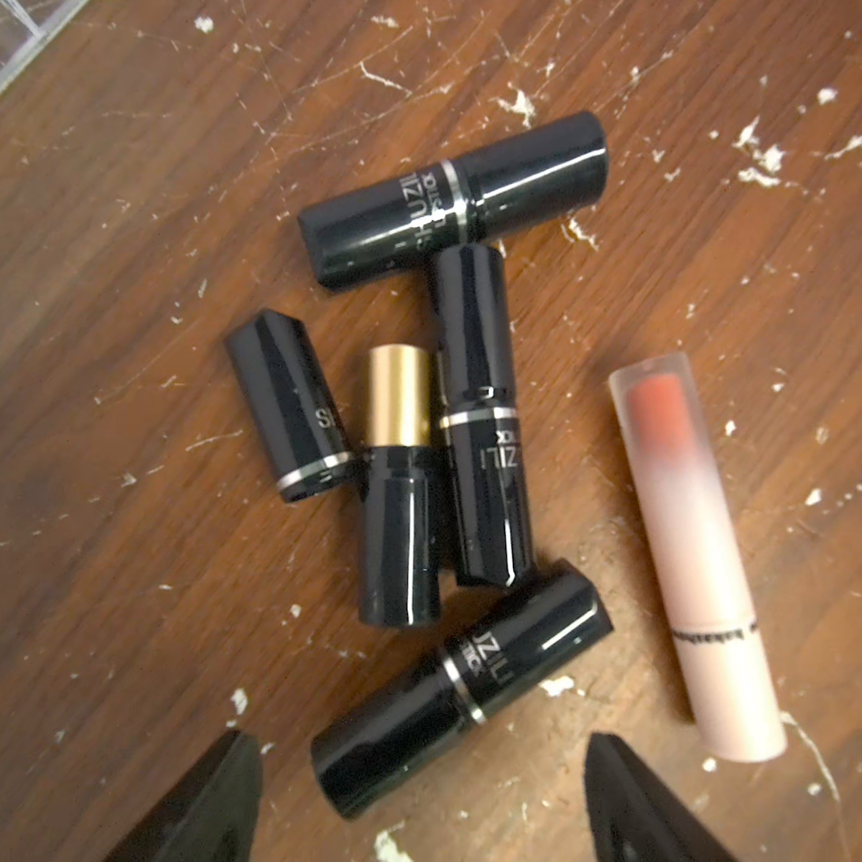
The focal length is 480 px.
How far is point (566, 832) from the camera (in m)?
0.130
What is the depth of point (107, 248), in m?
0.135
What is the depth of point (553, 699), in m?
0.131
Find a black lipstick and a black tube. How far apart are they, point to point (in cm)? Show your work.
Black lipstick: pixel (537, 174), depth: about 11.7 cm
Black tube: pixel (480, 423), depth: about 11.6 cm
Difference across the image: about 5.8 cm
Depth difference = 11.7 - 11.6 = 0.1 cm
Distance = sqrt(difference across the image^2 + depth difference^2) = sqrt(5.8^2 + 0.1^2) = 5.8 cm
